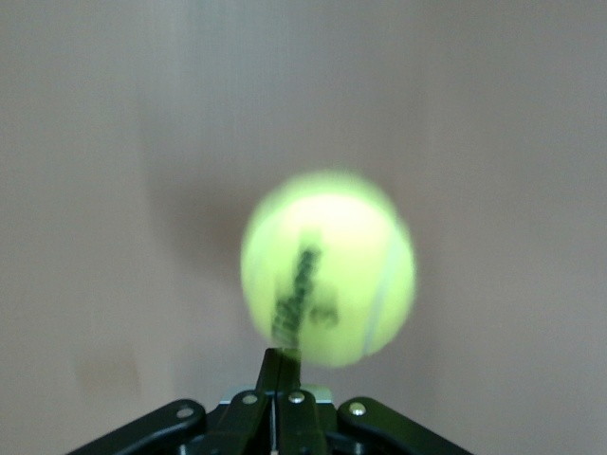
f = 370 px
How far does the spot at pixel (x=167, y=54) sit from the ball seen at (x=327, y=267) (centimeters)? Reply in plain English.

The vector from the ball seen at (x=327, y=267) to the spot at pixel (x=167, y=54) has a length of 11.9 cm.

